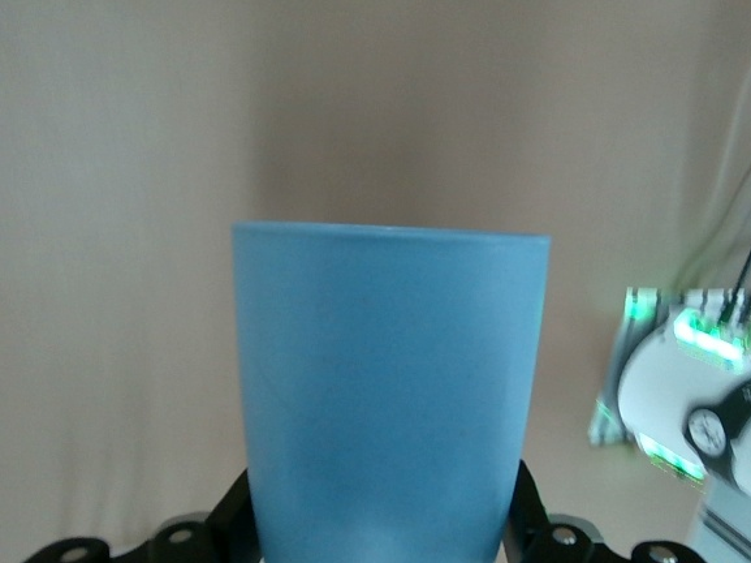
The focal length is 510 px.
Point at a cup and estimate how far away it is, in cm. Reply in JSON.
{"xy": [388, 405], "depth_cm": 9.6}
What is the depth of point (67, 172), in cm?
32.7
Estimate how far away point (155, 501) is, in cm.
41.1
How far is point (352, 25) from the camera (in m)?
0.369
